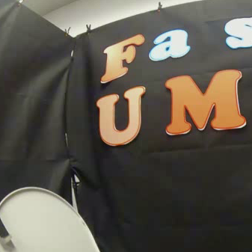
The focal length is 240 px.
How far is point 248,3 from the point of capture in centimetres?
118.1

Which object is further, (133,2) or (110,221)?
(133,2)

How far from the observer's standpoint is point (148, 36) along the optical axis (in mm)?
1463

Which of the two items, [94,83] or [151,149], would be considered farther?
[94,83]

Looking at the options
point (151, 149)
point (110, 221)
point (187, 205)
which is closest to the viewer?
point (187, 205)

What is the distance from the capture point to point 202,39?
4.064 ft

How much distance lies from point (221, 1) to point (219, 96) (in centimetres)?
76.9

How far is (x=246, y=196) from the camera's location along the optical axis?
0.898 meters

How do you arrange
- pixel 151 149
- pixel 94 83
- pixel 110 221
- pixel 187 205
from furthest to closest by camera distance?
pixel 94 83 → pixel 110 221 → pixel 151 149 → pixel 187 205

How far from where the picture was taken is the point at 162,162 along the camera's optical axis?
1.172m

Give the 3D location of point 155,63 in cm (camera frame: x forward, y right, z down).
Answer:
(135.4, 13.5, -40.0)

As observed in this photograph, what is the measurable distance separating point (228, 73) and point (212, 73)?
0.079 meters

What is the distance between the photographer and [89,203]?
1469mm

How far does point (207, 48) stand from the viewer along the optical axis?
47.33 inches

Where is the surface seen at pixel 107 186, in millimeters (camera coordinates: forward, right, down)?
(1385, -122, 378)

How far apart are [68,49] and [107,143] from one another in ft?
3.185

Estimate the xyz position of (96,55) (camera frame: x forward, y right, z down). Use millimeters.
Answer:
(1685, -258, -553)

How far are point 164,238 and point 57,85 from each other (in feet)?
4.222

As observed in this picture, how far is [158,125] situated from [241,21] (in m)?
0.786

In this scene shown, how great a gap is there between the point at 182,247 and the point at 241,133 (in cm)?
69.3

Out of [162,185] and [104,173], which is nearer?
[162,185]

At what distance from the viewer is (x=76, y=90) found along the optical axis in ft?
5.537

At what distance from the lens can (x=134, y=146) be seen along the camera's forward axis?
129.0cm
